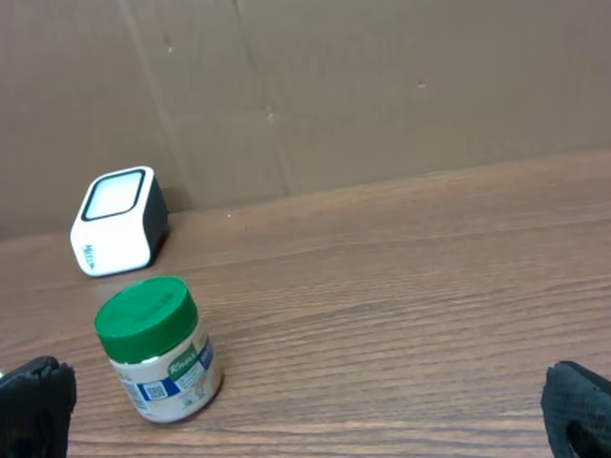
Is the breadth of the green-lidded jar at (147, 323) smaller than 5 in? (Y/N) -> Y.
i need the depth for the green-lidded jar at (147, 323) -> The distance between the lens and the green-lidded jar at (147, 323) is 0.305 m.
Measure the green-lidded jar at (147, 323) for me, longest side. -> A ruler laid along the green-lidded jar at (147, 323) would read about 0.101 m.
